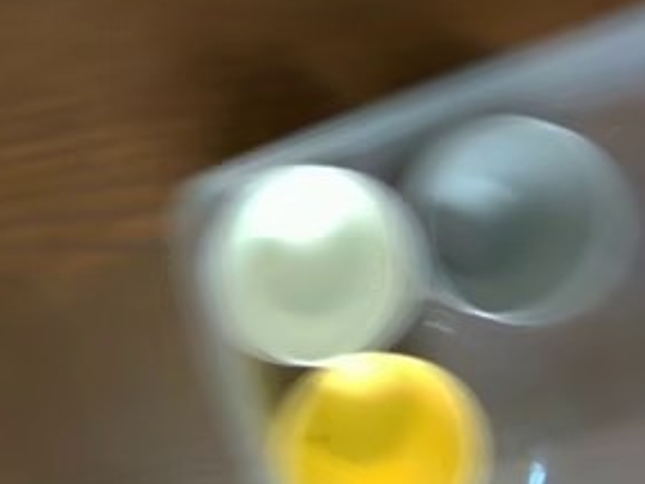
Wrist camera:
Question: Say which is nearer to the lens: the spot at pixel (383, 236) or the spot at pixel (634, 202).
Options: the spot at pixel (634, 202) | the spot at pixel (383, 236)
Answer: the spot at pixel (383, 236)

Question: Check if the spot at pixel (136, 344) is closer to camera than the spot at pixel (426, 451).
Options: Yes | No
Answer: No

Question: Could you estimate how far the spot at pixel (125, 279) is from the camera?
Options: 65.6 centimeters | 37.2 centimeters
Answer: 37.2 centimeters

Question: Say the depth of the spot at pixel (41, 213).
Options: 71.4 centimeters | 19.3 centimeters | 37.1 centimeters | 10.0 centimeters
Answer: 37.1 centimeters

